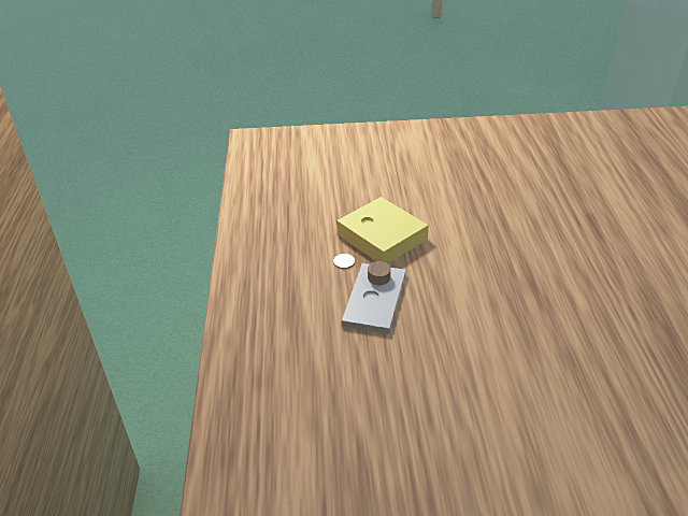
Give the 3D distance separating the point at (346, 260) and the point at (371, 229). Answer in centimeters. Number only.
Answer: 5
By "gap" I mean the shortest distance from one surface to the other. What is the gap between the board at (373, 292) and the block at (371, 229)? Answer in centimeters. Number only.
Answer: 1
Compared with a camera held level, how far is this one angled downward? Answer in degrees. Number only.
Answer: 40
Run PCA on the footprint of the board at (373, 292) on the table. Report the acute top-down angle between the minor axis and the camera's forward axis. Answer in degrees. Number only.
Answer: 76
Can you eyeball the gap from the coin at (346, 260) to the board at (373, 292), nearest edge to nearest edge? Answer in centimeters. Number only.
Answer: 1
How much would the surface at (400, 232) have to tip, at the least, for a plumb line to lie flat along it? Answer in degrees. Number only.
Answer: 90
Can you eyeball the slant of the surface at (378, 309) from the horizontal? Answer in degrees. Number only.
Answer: 0
